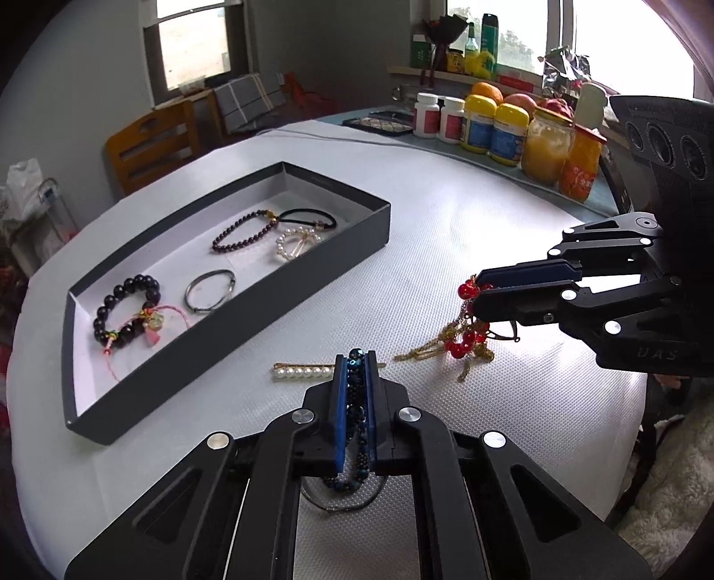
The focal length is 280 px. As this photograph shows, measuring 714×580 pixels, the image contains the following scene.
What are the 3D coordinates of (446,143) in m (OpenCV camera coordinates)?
(0.174, -0.296, 0.459)

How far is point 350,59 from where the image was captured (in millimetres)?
925

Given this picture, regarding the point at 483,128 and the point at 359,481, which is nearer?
the point at 359,481

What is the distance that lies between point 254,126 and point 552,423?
1306 millimetres

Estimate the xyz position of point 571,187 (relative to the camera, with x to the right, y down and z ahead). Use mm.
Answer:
(341, -171, 311)

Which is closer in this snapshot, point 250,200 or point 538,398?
point 538,398

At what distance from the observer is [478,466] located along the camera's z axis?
0.06 meters

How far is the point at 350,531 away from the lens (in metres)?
0.10

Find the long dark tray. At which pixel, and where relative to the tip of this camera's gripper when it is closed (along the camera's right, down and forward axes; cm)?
(232, 339), offset (-8.1, -0.6, 3.5)

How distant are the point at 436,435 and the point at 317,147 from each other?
0.49m

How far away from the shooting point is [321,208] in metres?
0.28

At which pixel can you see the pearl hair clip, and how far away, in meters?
(304, 371), 0.160 meters

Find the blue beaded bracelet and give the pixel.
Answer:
[357,402]

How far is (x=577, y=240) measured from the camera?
0.12 metres

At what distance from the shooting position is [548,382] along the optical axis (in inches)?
5.77

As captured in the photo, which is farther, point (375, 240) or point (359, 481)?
point (375, 240)

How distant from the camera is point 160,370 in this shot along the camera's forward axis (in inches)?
5.10

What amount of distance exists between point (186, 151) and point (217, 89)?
0.997 ft

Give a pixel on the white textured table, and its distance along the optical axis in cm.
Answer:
(446, 250), 23.7 cm

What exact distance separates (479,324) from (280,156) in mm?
429

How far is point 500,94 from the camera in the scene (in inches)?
17.14

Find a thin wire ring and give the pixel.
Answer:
(339, 502)
